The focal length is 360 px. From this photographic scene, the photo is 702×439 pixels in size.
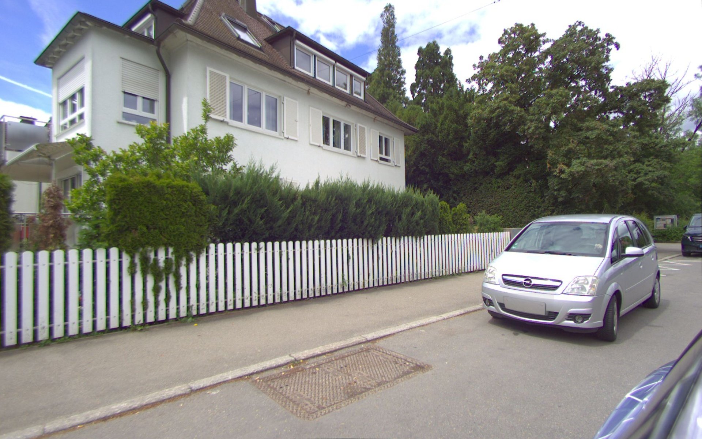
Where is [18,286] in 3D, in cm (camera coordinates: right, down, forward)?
(-372, 77, 411)

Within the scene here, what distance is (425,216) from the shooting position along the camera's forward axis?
8825mm

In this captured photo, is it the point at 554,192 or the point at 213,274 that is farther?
the point at 554,192

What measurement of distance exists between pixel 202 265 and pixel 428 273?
17.3 ft

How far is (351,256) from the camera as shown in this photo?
7358 mm

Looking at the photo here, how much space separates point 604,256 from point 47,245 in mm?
7046

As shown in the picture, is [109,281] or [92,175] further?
[92,175]

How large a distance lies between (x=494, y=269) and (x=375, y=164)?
12.6 meters

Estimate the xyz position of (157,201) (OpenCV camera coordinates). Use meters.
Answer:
(-2.63, -0.19, 5.05)

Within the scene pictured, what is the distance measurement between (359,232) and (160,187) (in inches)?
152

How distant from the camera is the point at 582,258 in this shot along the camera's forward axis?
4844mm

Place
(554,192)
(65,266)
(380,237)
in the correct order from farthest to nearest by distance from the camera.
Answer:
(554,192), (380,237), (65,266)

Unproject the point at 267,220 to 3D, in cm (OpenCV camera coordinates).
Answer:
(-134, 8, 619)

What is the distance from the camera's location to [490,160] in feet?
63.0

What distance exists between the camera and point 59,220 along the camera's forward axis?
4.50 m

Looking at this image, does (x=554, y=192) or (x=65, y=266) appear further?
(x=554, y=192)

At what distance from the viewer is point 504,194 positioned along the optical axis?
1875 cm

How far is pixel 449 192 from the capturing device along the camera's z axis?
2187 cm

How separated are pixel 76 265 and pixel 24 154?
307 inches

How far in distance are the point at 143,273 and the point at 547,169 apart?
702 inches

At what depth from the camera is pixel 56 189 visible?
4468mm

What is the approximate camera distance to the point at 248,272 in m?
6.42

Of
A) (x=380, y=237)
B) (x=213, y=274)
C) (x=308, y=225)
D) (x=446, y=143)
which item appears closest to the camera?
(x=213, y=274)
